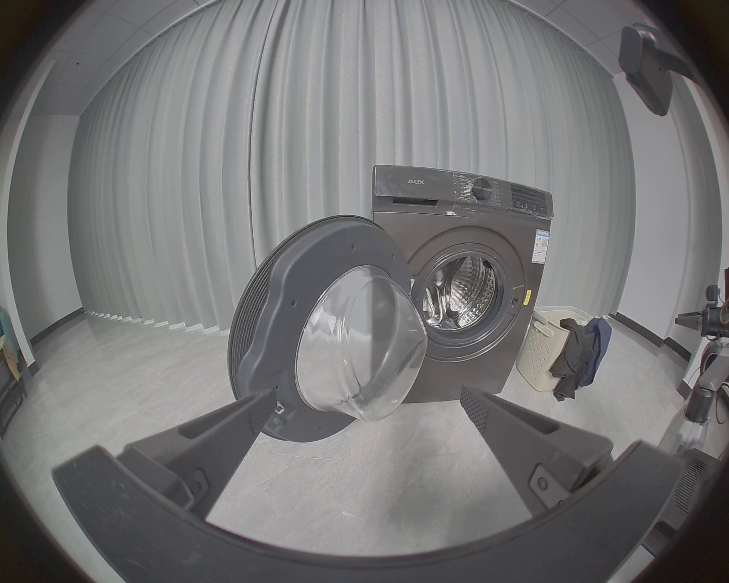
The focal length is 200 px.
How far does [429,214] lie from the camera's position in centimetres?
49.2

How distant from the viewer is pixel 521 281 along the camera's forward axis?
0.545 m

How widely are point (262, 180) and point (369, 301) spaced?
1.000 m

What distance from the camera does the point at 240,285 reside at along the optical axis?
1.060 m

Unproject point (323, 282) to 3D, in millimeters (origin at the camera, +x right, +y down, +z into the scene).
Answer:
(-56, -12, 272)

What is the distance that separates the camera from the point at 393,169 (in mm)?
458

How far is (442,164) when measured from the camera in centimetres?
87.7

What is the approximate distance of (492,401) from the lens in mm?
73

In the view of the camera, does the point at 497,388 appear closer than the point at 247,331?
No

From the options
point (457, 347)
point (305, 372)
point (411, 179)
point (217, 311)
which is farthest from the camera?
point (217, 311)

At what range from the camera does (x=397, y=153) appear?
33.83 inches

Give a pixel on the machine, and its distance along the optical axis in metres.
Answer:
[463,280], 0.823 metres

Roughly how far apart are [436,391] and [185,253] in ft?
5.237

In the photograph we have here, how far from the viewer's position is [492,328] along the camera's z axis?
1.981 ft

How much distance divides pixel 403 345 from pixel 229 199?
45.49 inches

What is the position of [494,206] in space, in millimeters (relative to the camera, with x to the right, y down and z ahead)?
(368, -237, 463)

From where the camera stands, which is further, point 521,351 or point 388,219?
point 521,351

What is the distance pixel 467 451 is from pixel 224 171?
168.8cm
